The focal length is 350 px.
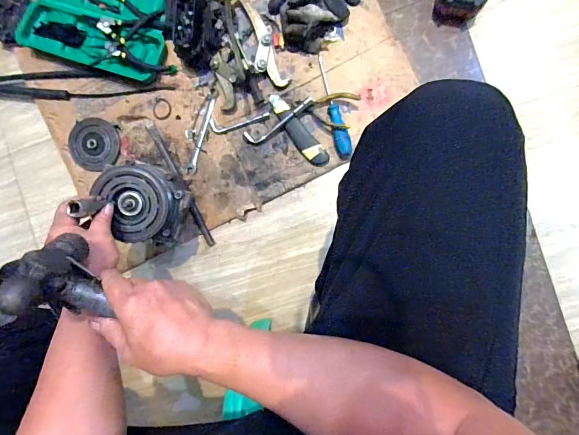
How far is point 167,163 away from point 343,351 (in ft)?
1.791

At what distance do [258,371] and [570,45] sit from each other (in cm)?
75.9

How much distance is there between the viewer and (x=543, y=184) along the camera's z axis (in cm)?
62.7

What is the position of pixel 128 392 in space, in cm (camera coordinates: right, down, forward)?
(-32.6, 35.4, 70.7)

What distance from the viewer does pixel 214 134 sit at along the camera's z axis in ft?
2.270

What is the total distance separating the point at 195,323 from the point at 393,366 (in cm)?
17.9

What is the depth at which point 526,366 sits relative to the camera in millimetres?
646

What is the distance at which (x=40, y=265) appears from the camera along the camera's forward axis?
0.320 m

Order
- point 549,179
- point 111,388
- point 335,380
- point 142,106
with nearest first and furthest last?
point 335,380
point 111,388
point 549,179
point 142,106

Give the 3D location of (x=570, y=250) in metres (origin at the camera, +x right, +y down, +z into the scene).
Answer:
(0.506, 0.060, 0.629)

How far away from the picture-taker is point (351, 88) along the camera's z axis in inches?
26.10

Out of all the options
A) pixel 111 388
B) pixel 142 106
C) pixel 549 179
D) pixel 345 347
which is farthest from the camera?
pixel 142 106

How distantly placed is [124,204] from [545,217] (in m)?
0.718

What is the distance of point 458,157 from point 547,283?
493mm

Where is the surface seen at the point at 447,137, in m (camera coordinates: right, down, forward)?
(0.143, -0.072, 0.317)

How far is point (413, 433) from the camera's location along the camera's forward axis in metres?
0.243

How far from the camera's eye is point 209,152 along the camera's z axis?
0.696 metres

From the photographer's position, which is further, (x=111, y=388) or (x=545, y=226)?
(x=545, y=226)

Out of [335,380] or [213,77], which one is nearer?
[335,380]

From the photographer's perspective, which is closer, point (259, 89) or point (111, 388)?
point (111, 388)

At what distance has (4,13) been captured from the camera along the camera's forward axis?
74.7 centimetres

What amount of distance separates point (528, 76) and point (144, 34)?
728 mm

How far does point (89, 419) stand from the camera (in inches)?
12.77
